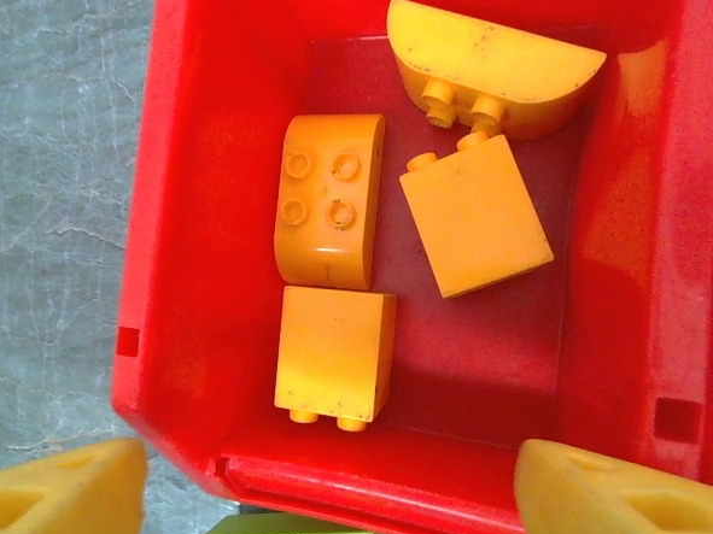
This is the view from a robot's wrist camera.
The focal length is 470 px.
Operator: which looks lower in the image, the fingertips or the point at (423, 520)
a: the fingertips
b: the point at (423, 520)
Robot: b
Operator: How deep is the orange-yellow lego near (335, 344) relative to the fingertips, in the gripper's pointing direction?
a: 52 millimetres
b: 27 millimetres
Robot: a
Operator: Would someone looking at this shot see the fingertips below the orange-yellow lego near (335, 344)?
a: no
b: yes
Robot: b
